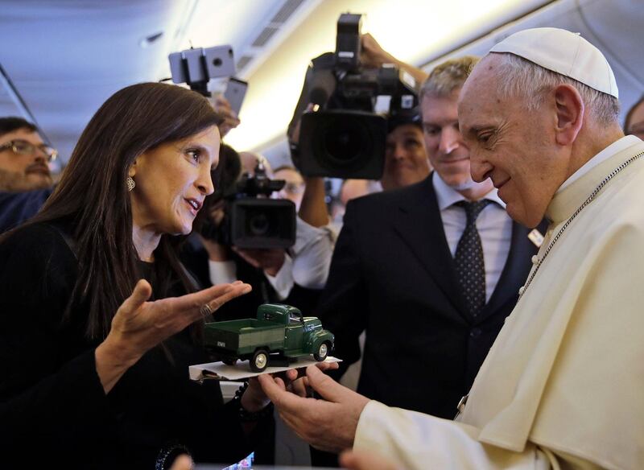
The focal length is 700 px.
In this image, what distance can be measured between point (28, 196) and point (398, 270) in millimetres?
1630

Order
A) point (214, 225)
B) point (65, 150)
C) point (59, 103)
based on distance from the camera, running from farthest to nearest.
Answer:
point (65, 150) > point (59, 103) > point (214, 225)

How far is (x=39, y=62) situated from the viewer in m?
6.65

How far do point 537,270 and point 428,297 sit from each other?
2.35ft

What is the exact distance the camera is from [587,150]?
1783 millimetres

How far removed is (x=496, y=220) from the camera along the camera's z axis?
2.77 metres

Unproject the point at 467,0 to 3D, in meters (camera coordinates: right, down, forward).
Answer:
(0.96, -1.55, 4.59)

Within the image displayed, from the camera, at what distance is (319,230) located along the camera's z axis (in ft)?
11.3

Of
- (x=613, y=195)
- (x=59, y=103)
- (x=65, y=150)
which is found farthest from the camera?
(x=65, y=150)

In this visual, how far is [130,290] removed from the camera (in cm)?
186

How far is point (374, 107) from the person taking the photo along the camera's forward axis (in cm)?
332

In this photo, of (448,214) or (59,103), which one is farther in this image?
(59,103)

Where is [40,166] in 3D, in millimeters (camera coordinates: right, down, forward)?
(-1643, -402, 4066)

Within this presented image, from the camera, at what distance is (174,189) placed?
1.95 metres

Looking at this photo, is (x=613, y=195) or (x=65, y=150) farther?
(x=65, y=150)

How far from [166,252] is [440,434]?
111cm

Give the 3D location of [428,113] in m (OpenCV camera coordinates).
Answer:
(0.43, -0.50, 2.83)

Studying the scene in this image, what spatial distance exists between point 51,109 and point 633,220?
848 cm

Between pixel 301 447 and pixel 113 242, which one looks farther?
pixel 301 447

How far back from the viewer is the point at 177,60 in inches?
119

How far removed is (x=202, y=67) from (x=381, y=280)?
1211 mm

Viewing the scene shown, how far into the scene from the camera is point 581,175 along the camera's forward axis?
176cm

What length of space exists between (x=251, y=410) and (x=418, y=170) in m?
1.97
